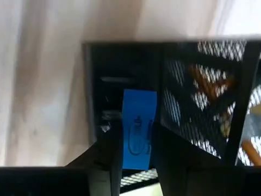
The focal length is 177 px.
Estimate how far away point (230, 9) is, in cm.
16.6
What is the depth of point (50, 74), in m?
0.14
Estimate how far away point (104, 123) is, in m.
0.16
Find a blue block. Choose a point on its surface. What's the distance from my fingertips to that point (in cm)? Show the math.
Where the fingertips would meet: at (138, 128), depth ≈ 10.9 cm
Blue block: at (139, 129), depth ≈ 10.4 cm
Ahead = object depth - fingertip depth = 10.4 - 10.9 = -0.5 cm
Right of the fingertips ≈ 0.0 cm
Down from the fingertips ≈ 0.0 cm
Distance = sqrt(ahead^2 + right^2 + down^2) = sqrt((-0.5)^2 + 0.0^2 + 0.0^2) = 0.5 cm
